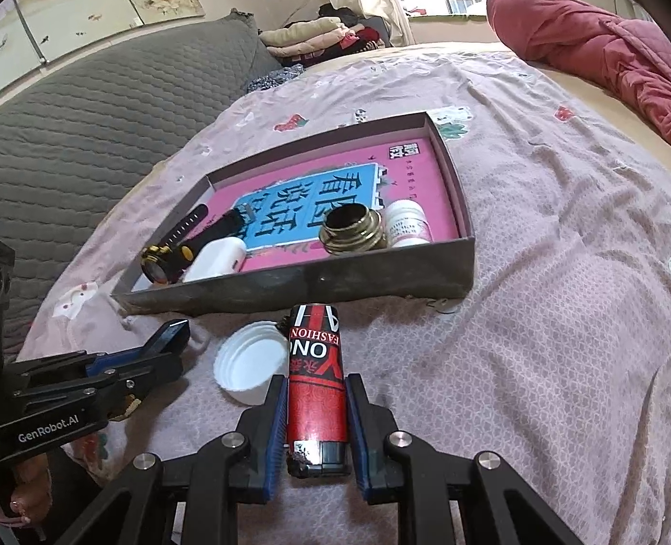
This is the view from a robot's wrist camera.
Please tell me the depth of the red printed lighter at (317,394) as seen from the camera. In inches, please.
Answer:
4.2
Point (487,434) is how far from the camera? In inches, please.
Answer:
3.8
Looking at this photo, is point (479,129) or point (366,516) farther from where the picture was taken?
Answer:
point (479,129)
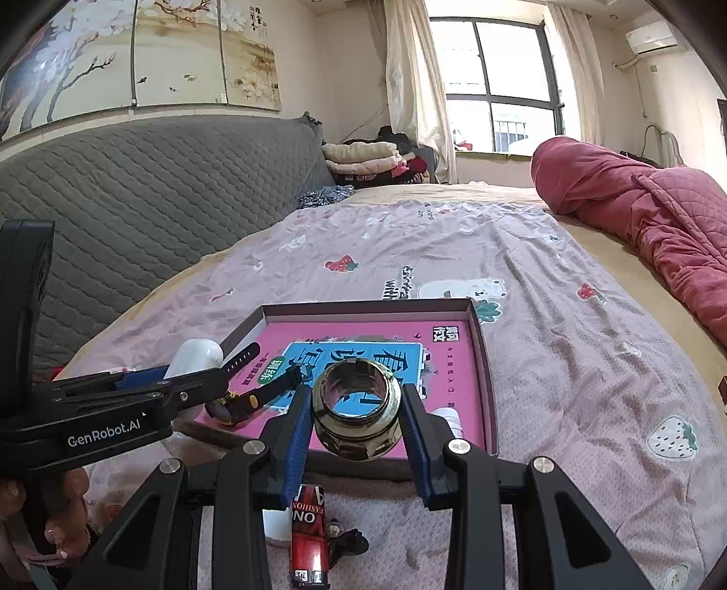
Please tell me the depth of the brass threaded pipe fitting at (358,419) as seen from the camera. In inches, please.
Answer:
3.9
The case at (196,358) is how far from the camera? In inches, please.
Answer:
6.2
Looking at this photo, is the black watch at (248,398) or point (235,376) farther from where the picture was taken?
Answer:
point (235,376)
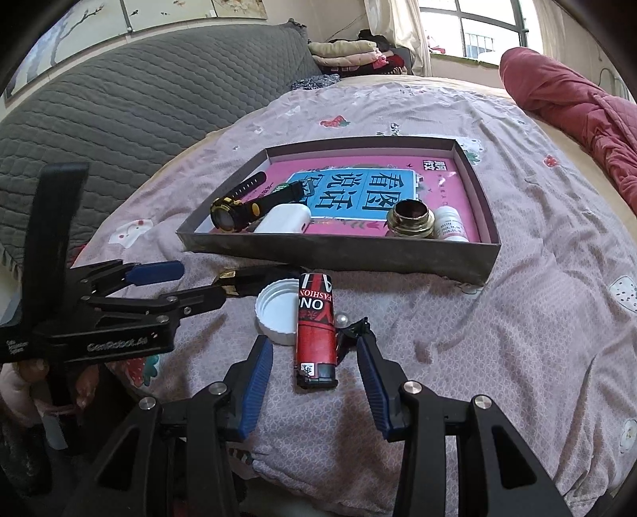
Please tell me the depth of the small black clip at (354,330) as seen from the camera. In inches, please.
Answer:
5.9
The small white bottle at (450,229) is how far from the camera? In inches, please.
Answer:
5.9
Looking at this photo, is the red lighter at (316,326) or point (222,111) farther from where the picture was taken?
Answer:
point (222,111)
